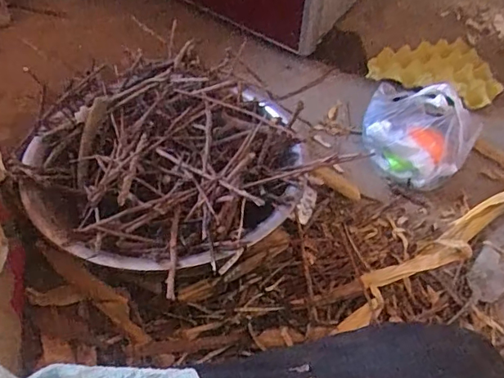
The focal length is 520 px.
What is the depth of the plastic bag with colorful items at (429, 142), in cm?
86.2
